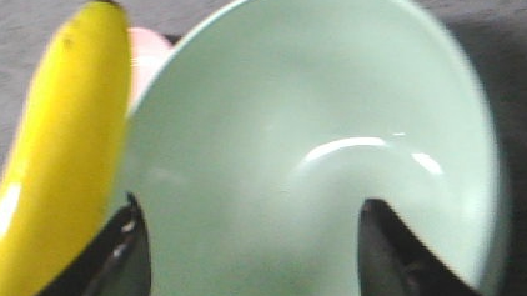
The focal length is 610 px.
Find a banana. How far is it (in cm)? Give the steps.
Pixel: (49, 204)
Edges: (2, 175), (105, 213)
Span in pixels = √((105 - 2)² + (213 - 175)²) = 110 px
Actual span ≈ 3.4 cm
Distance = focal length × actual span / span in pixels = 610 × 3.4 / 110 = 18.9 cm
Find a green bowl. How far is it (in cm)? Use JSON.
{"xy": [321, 95], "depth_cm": 33.2}
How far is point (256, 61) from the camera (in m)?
0.327
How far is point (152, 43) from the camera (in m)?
0.471
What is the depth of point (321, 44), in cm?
30.6
